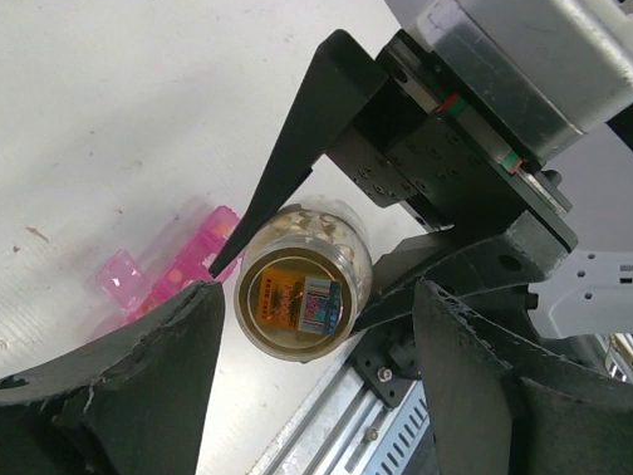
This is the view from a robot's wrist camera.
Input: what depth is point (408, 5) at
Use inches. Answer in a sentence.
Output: From the viewpoint of this photo, point (408, 5) is 25.1 in away.
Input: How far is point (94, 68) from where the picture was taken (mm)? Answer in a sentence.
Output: The distance between the lens and point (94, 68) is 374 mm.
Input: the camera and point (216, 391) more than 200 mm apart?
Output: Yes
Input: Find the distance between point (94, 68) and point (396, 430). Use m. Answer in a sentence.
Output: The 3D distance between point (94, 68) and point (396, 430) comes to 0.410 m.
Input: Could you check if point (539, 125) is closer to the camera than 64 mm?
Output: No
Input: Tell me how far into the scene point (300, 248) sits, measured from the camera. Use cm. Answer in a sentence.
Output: Measured from the camera, point (300, 248) is 15.4 cm away.
